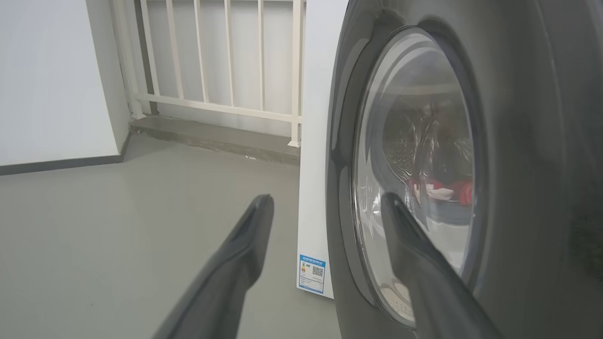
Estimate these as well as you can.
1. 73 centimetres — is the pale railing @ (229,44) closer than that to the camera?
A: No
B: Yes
A
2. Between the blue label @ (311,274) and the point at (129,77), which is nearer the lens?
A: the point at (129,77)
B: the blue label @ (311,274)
B
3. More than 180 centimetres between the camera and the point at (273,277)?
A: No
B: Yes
A
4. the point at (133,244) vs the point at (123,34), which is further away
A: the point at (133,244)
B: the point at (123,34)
B
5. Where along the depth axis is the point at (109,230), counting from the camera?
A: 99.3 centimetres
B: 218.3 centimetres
A
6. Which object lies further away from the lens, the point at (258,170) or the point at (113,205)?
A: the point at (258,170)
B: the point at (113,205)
A
